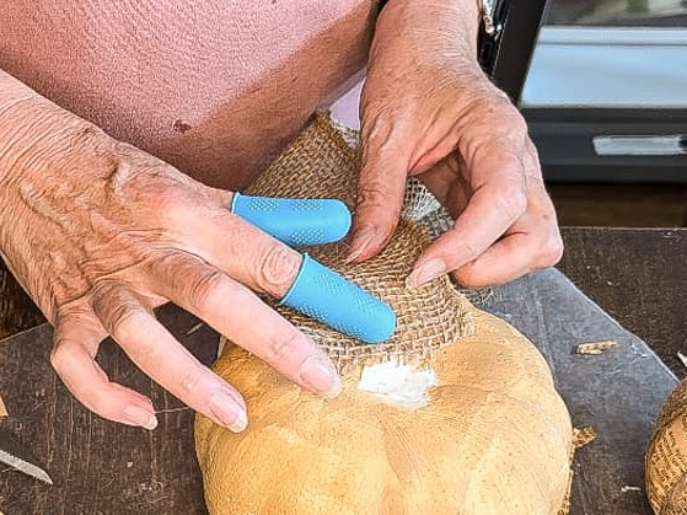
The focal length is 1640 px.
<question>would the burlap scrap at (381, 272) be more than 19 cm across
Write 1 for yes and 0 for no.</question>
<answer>0</answer>
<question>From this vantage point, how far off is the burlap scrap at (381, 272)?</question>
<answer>67.8 cm</answer>
